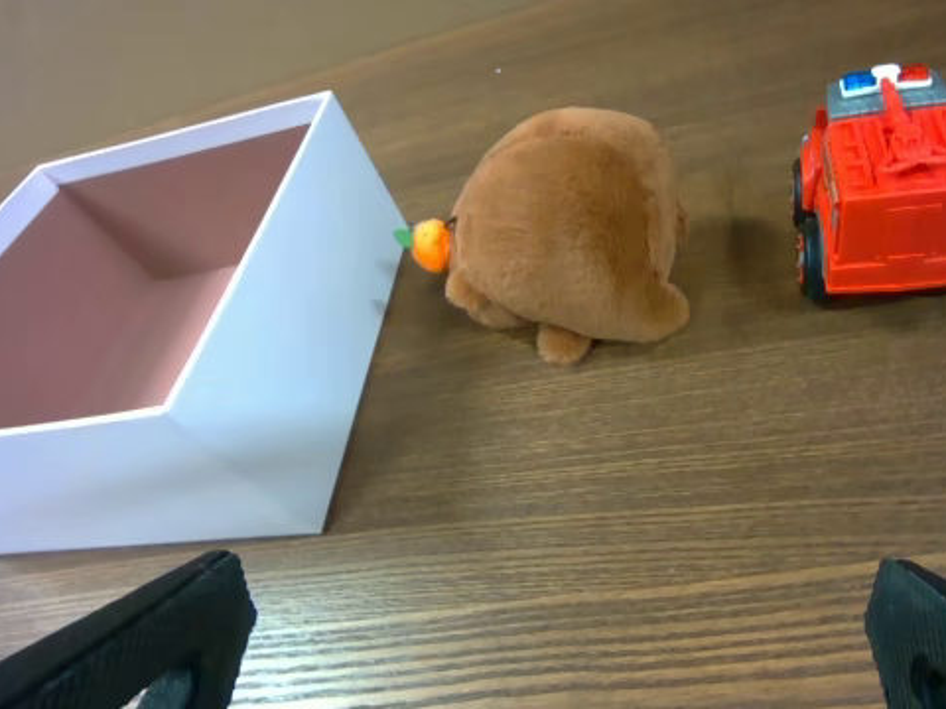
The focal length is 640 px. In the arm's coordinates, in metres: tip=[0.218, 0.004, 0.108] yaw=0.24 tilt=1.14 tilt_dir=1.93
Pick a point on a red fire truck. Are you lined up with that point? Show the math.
Red fire truck: pixel (895, 186)
Going straight down, the gripper lands: below the image
Offset right in the image ≈ 0.097 m
Offset up in the image ≈ 0.140 m
Image right, in the arm's axes = (cos(yaw), sin(yaw)) = (cos(0.24), sin(0.24)) = (0.971, 0.238)
Image up, in the arm's axes = (-sin(yaw), cos(yaw)) = (-0.238, 0.971)
Move = offset right × image right + offset up × image up = 0.097 × (0.971, 0.238) + 0.140 × (-0.238, 0.971) = (0.061, 0.159) m
Target = tip + move = (0.218, 0.004) + (0.061, 0.159) = (0.279, 0.163) m
Length of the move = √(0.061² + 0.159²) = 0.170 m
Lined up (within 0.02 m)? 0.170 ≥ 0.02, so no
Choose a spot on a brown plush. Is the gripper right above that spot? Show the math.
Brown plush: pixel (574, 233)
Going straight down, the gripper lands: below the image
Offset right in the image ≈ -0.010 m
Offset up in the image ≈ 0.151 m
Image right, in the arm's axes = (cos(yaw), sin(yaw)) = (cos(0.24), sin(0.24)) = (0.971, 0.238)
Image up, in the arm's axes = (-sin(yaw), cos(yaw)) = (-0.238, 0.971)
Move = offset right × image right + offset up × image up = -0.010 × (0.971, 0.238) + 0.151 × (-0.238, 0.971) = (-0.046, 0.144) m
Target = tip + move = (0.218, 0.004) + (-0.046, 0.144) = (0.172, 0.148) m
Length of the move = √((-0.046)² + 0.144²) = 0.151 m
Lined up (within 0.02 m)? 0.151 ≥ 0.02, so no
